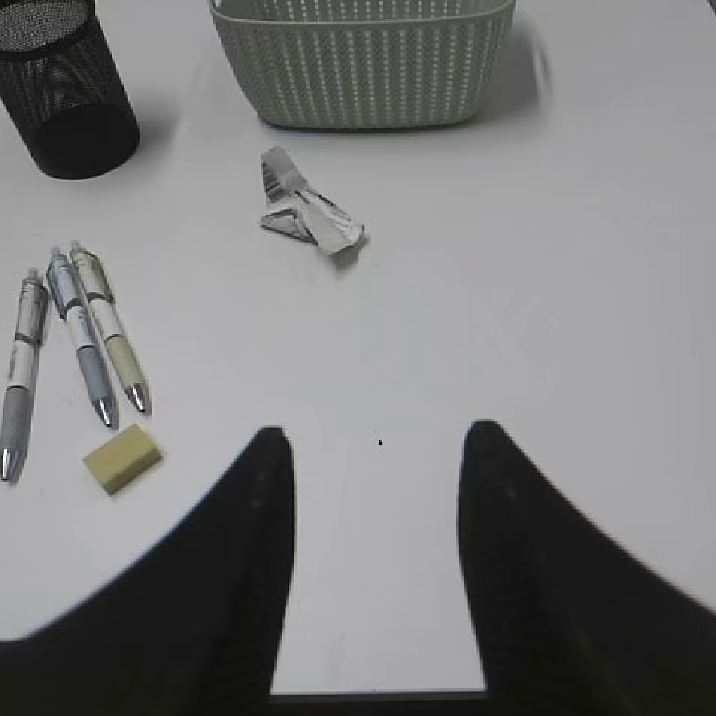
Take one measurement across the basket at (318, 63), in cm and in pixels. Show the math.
Physical size ≈ 16.8 cm
Edge pixels: (231, 64), (495, 64)
Apparent size = 495 − 231 = 264 px
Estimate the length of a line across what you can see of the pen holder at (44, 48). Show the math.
Physical size ≈ 7.0 cm
Edge pixels: (3, 101), (113, 62)
Apparent size = √((113 − 3)² + (101 − 62)²) = 117 px
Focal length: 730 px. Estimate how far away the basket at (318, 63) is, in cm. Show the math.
Depth = focal length × physical size ÷ apparent size = 730 × 16.8 ÷ 264 = 46.5 cm
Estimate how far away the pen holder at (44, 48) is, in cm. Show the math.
Depth = focal length × physical size ÷ apparent size = 730 × 7.0 ÷ 117 = 43.7 cm
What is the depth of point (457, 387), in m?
0.38
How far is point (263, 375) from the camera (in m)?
0.39
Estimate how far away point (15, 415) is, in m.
0.37
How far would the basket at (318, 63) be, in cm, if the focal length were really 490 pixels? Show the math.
Depth = focal length × physical size ÷ apparent size = 490 × 16.8 ÷ 264 = 31.2 cm
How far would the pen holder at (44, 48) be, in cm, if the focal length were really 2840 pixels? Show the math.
Depth = focal length × physical size ÷ apparent size = 2840 × 7.0 ÷ 117 = 169.9 cm
